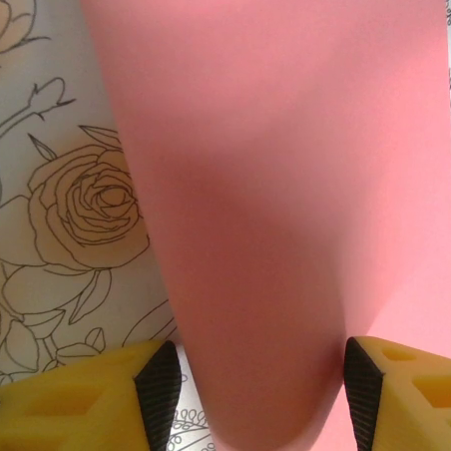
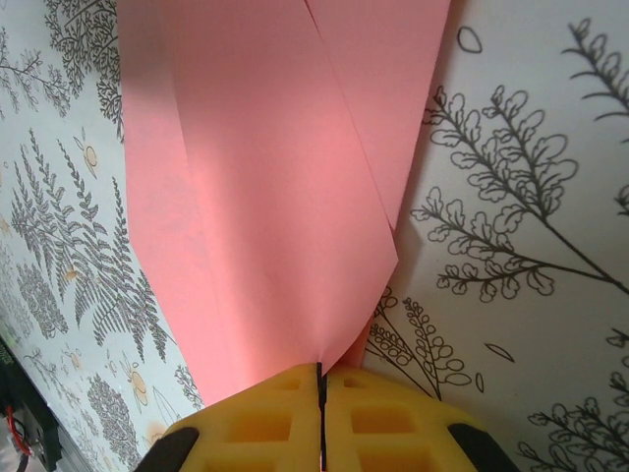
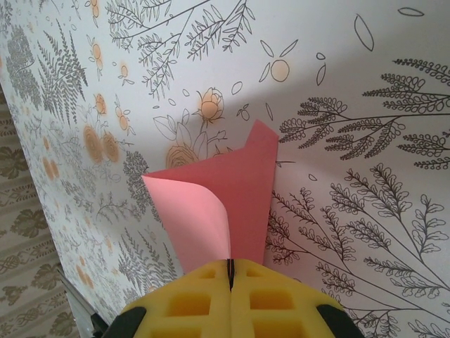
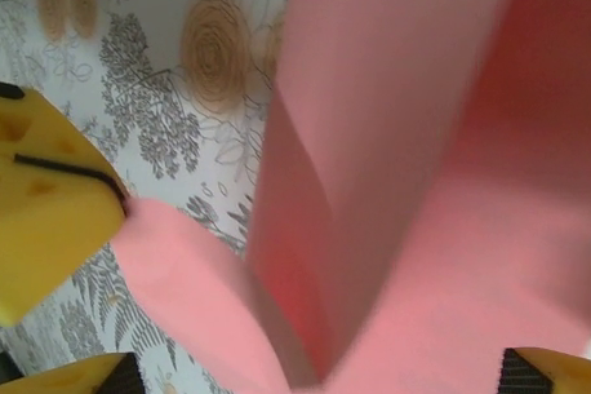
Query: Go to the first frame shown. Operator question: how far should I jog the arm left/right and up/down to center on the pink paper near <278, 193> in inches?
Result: Right: 0.2in / up: 1.5in.
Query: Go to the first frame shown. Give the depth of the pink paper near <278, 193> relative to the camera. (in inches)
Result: ~3.3in.
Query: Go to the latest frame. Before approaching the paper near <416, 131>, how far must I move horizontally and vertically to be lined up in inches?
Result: Right: 0.9in / up: 1.2in.
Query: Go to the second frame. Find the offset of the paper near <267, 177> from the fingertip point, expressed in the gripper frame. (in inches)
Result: Left: 0.5in / up: 1.9in / forward: 0.5in.
